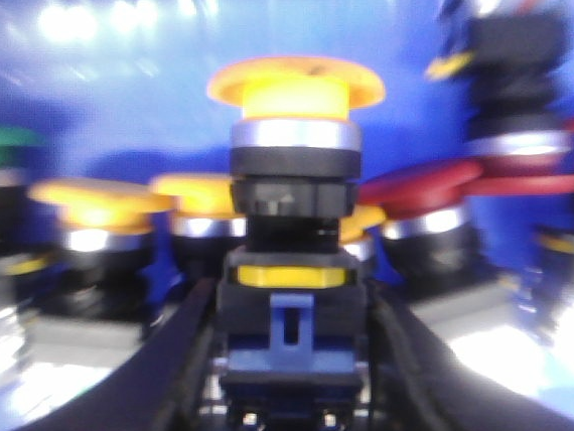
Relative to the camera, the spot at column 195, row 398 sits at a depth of 8.8 centimetres.
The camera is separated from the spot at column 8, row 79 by 16.8 centimetres.
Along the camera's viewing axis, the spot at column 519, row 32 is 14.4 centimetres out.
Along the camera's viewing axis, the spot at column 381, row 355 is 9.5 centimetres out.
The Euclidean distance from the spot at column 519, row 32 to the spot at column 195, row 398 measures 13.2 centimetres.
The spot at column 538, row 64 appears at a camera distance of 14.6 centimetres.
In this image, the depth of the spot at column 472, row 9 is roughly 14.4 centimetres.
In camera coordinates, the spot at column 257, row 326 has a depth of 9.6 centimetres.
